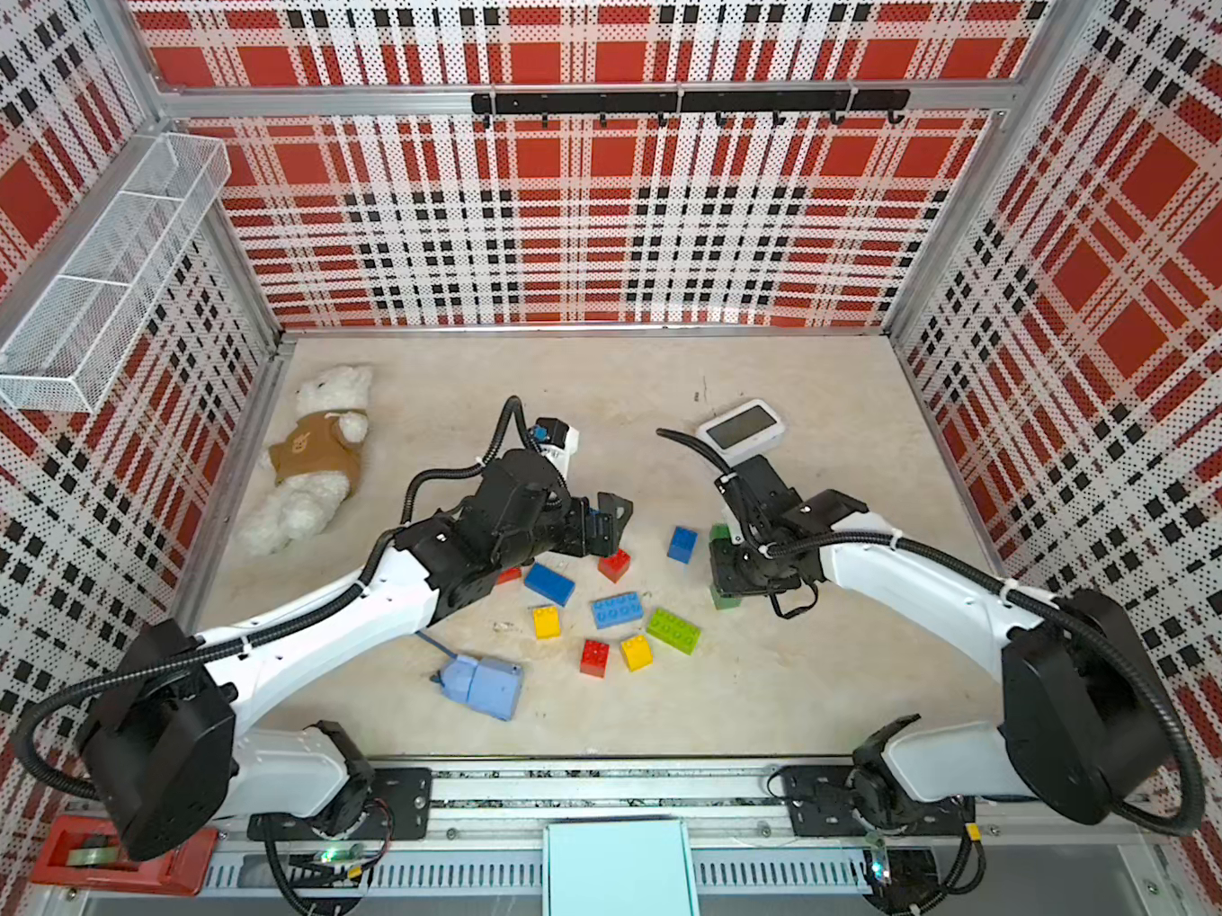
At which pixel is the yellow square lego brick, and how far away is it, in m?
(547, 621), 0.867 m
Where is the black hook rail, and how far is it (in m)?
(835, 104), 0.913 m
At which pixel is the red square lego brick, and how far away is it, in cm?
(595, 657), 81.9 cm
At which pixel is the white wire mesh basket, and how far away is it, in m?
(62, 357), 0.694 m
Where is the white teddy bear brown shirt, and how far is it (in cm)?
(314, 469), 94.8 cm
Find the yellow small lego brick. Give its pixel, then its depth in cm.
(636, 651), 84.8 cm
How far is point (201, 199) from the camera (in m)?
0.858
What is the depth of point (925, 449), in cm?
106.3
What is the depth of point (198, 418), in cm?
104.6
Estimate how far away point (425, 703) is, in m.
0.826
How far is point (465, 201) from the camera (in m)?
1.075
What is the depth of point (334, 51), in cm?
87.8
